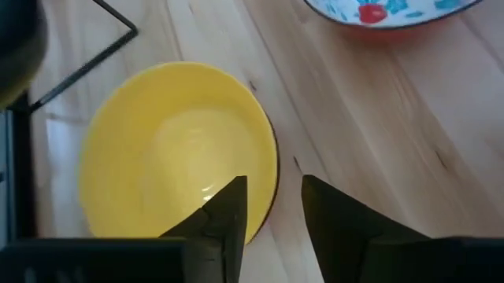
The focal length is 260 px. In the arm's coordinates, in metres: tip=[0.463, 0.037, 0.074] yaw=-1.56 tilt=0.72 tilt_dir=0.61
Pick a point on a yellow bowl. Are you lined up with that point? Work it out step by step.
Yellow bowl: pixel (181, 137)
Where the gripper would land if lowered straight down: (319, 194)
Gap right in the picture ≈ -0.088 m
Gap up in the picture ≈ 0.041 m
Picture right, in the arm's axes = (cos(yaw), sin(yaw)) = (cos(-1.56), sin(-1.56)) = (0.011, -1.000)
Picture up, in the arm's axes = (-sin(yaw), cos(yaw)) = (1.000, 0.011)
Move = gap right × picture right + gap up × picture up = -0.088 × (0.011, -1.000) + 0.041 × (1.000, 0.011) = (0.040, 0.088) m
Target = tip + move = (0.463, 0.037) + (0.040, 0.088) = (0.503, 0.125) m
Distance to move = √(0.040² + 0.088²) = 0.097 m
Lined up (within 0.02 m)? 0.097 ≥ 0.02, so no
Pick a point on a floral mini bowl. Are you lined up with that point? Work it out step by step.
Floral mini bowl: pixel (372, 14)
Where the gripper would land if lowered straight down: (319, 194)
Gap right in the picture ≈ 0.046 m
Gap up in the picture ≈ 0.125 m
Picture right, in the arm's axes = (cos(yaw), sin(yaw)) = (cos(-1.56), sin(-1.56)) = (0.011, -1.000)
Picture up, in the arm's axes = (-sin(yaw), cos(yaw)) = (1.000, 0.011)
Move = gap right × picture right + gap up × picture up = 0.046 × (0.011, -1.000) + 0.125 × (1.000, 0.011) = (0.126, -0.045) m
Target = tip + move = (0.463, 0.037) + (0.126, -0.045) = (0.589, -0.008) m
Distance to move = √(0.126² + (-0.045)²) = 0.134 m
Lined up (within 0.02 m)? 0.134 ≥ 0.02, so no
